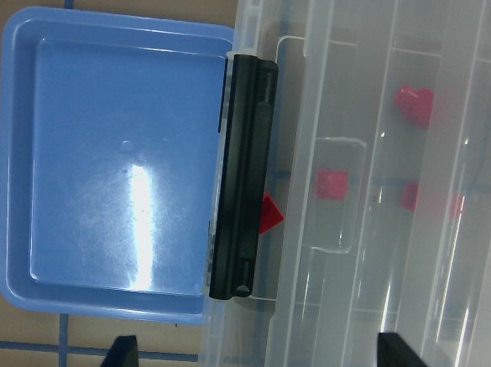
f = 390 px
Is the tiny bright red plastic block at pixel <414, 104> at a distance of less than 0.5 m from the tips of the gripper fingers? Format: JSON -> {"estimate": true}
